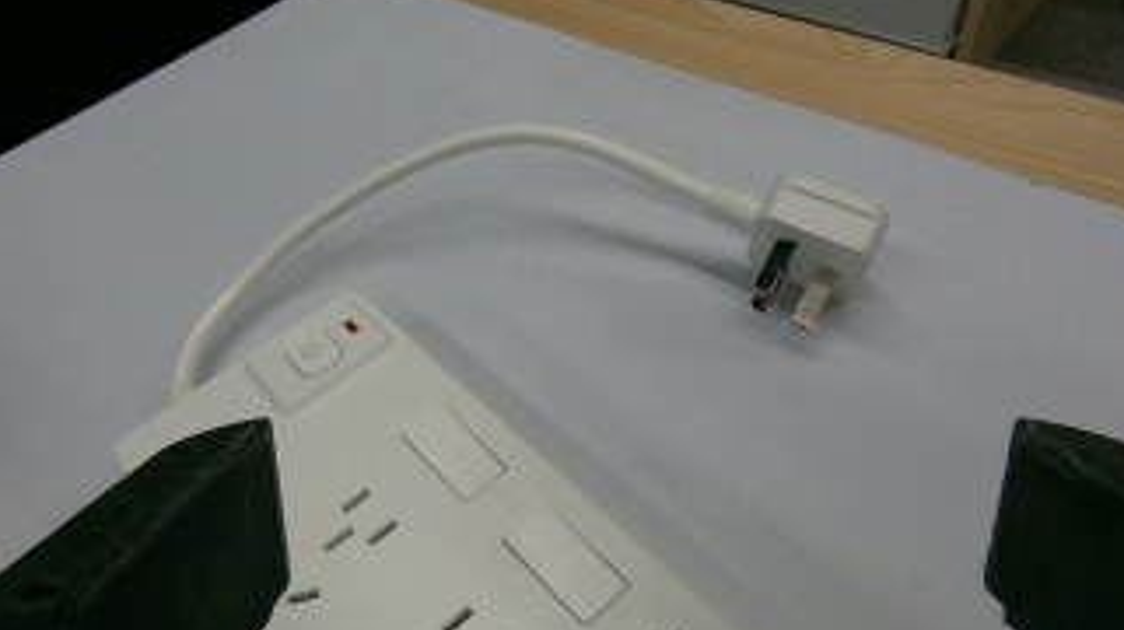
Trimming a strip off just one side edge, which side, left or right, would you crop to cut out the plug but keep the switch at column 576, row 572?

Right

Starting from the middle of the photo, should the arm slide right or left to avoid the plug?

Left

